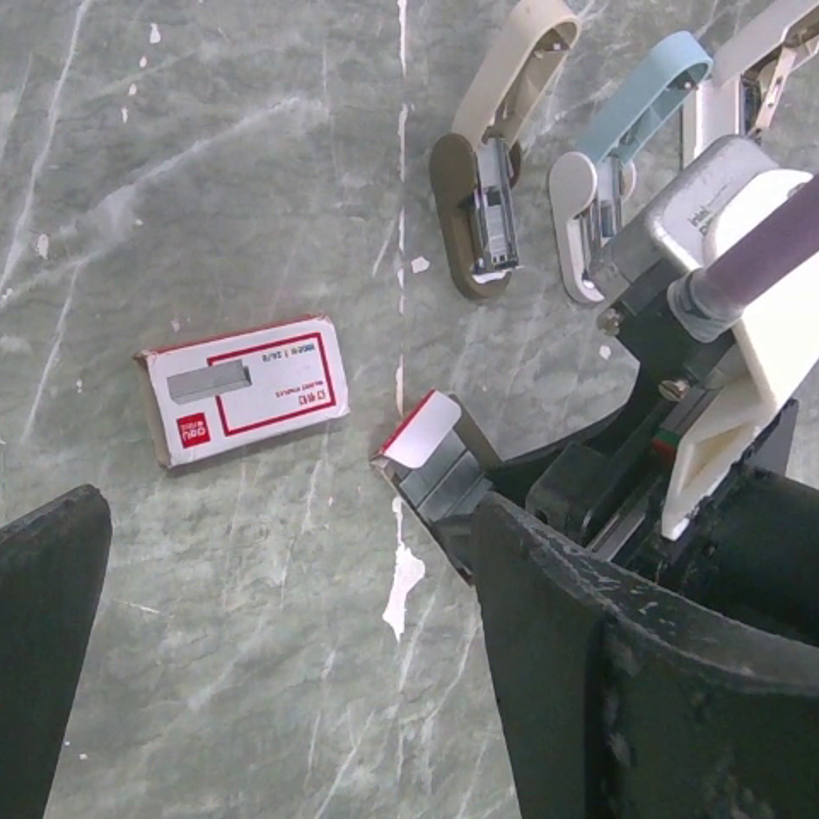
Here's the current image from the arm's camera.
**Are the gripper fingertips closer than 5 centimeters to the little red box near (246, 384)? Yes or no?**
No.

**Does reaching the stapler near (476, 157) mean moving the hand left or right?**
right

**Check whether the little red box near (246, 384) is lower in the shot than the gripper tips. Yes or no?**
No.

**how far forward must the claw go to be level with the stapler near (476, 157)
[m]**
0.175

